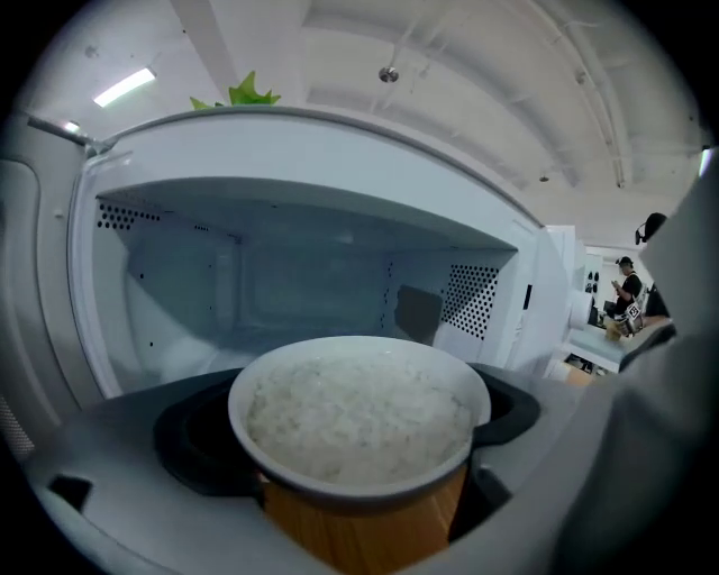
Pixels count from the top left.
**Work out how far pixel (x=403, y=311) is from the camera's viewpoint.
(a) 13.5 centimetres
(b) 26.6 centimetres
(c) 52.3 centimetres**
(b)

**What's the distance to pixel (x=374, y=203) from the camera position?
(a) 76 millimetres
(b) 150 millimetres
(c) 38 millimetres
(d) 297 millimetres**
(a)

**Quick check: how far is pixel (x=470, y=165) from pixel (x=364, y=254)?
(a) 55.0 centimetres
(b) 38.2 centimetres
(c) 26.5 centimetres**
(c)

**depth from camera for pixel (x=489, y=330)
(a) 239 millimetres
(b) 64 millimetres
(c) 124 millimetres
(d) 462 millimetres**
(c)

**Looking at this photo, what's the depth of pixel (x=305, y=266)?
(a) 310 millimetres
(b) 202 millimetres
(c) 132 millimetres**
(a)

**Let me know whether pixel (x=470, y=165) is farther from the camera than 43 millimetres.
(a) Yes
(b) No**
(a)

